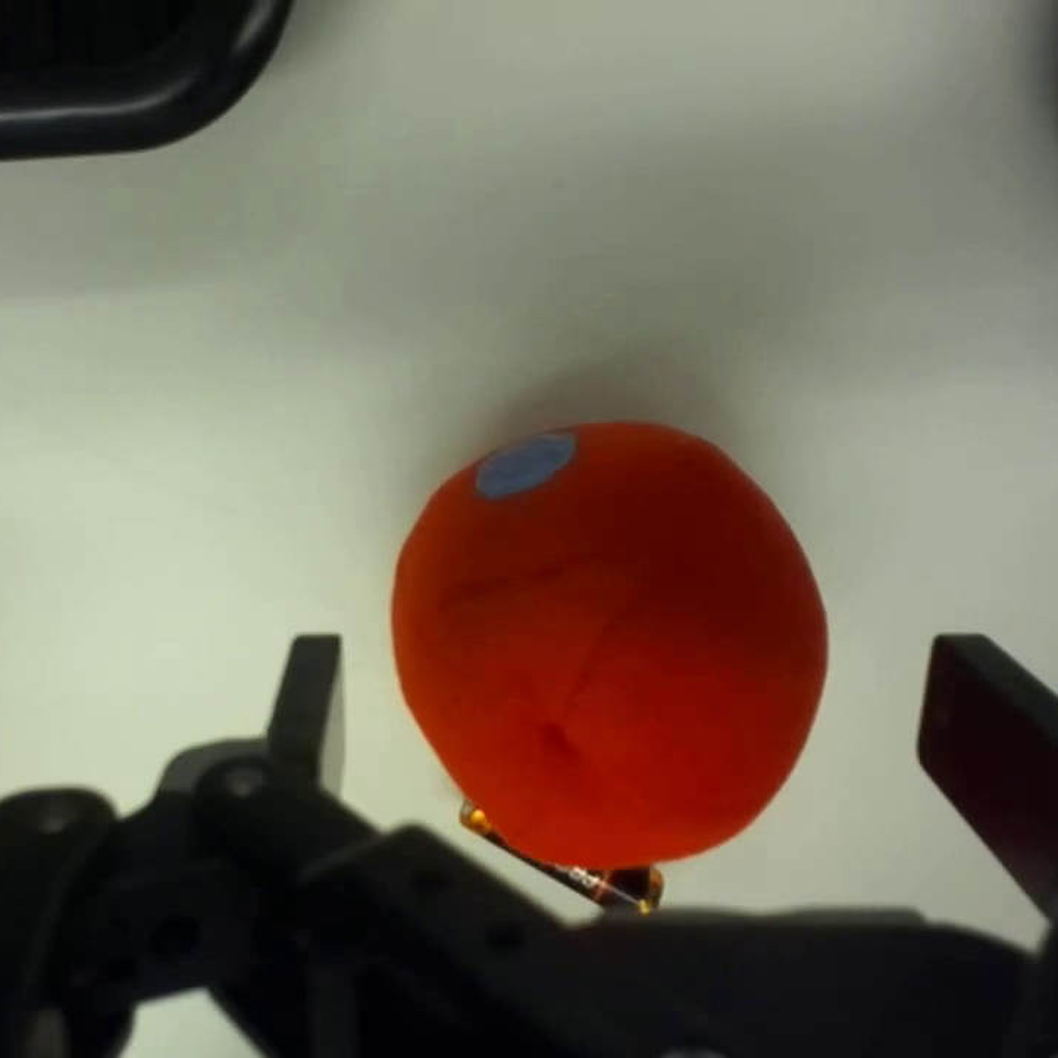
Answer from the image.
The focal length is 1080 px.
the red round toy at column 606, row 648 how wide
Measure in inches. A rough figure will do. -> about 3 inches
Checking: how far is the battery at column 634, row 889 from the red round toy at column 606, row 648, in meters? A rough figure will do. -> about 0.11 meters
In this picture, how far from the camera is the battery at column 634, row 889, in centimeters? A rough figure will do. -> about 25 centimeters
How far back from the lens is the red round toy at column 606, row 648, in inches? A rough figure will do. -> about 7 inches
